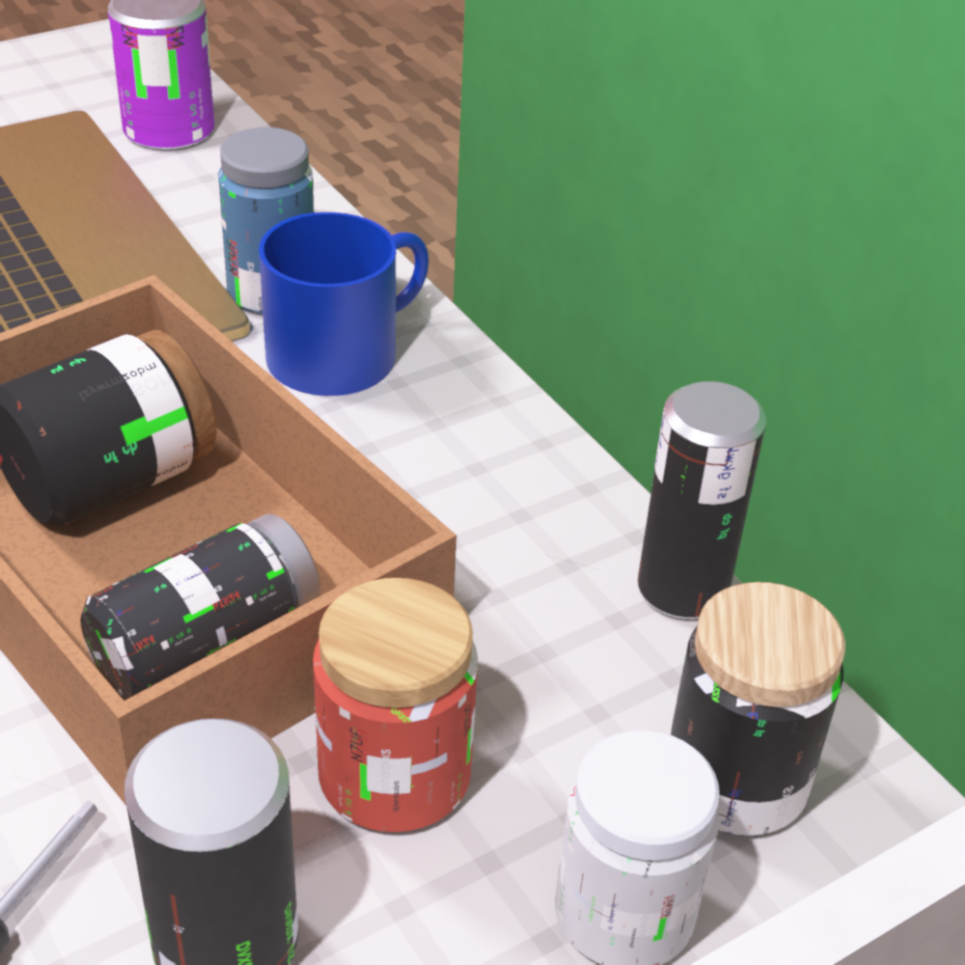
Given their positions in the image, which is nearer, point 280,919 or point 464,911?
point 280,919

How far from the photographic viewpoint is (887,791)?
787 mm

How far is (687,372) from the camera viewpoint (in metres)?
1.499

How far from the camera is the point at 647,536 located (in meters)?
0.853

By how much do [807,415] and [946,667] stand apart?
0.247 meters

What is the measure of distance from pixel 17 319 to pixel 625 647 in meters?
0.474

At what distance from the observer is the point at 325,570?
0.883m

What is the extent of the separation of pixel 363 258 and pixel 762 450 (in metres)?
0.542

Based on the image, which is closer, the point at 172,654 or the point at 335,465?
the point at 172,654

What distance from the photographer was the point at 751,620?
71.8 cm

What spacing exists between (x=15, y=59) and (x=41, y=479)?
63.2cm

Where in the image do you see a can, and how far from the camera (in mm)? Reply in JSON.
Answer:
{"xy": [214, 845], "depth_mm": 603}

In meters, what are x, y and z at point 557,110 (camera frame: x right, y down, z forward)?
(0.075, -0.372, 1.544)

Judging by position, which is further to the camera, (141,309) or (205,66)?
(205,66)

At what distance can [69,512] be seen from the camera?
0.865 metres

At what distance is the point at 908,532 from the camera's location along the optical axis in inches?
51.08

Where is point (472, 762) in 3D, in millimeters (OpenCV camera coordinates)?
(-5, 143, 788)

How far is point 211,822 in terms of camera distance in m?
0.607
